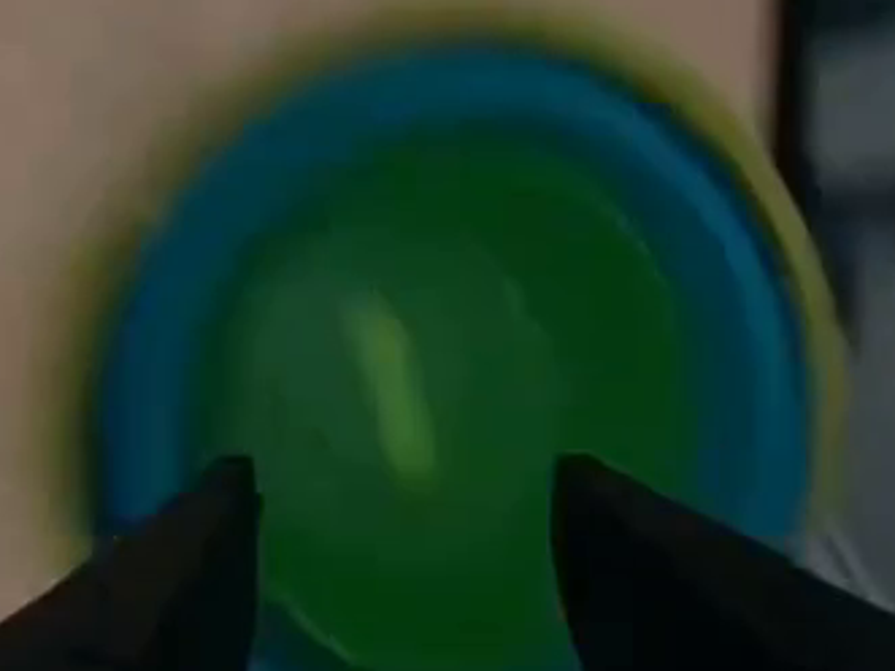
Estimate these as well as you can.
Question: Straight-line distance, gripper fingertips to the small green bowl at pixel <417, 385>?
(a) 1.8 centimeters (b) 5.3 centimeters (c) 3.1 centimeters (d) 8.9 centimeters
Answer: (d)

